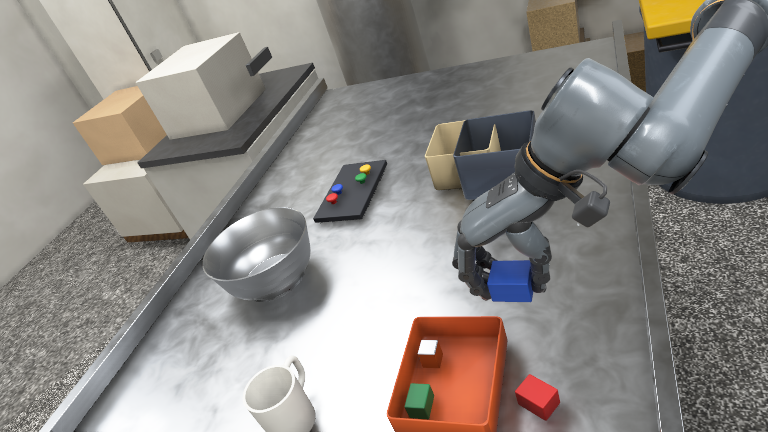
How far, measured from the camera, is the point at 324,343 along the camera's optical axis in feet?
3.117

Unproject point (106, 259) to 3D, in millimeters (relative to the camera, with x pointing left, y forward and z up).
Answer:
(1666, 3297, -261)

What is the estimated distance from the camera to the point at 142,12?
10.106ft

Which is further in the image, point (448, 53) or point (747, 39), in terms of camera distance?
point (448, 53)

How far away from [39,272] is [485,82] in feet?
10.335

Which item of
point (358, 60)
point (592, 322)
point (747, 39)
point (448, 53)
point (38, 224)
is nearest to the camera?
point (747, 39)

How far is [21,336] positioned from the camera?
2906mm

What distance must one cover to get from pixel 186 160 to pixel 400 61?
3.762 ft

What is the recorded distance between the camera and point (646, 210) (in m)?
0.903

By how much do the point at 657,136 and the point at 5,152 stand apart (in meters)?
4.058

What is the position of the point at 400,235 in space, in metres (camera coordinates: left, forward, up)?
(-0.034, 1.129, -0.040)

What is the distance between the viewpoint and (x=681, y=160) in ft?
1.455

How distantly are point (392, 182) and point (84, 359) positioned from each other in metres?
2.059

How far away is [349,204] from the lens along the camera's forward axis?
1.247 meters

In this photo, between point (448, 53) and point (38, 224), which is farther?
point (38, 224)

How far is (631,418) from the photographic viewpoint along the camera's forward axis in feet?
2.246

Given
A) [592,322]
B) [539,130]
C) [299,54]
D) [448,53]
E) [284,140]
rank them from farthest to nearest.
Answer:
[299,54] > [448,53] > [284,140] > [592,322] > [539,130]

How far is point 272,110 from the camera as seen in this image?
2.341 metres

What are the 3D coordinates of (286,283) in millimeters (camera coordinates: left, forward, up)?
(187, 1051, -129)

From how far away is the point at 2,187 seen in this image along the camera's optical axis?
347.3 cm

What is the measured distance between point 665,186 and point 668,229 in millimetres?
247

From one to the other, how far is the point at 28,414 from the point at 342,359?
2187 mm

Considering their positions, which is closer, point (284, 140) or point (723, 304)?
point (284, 140)
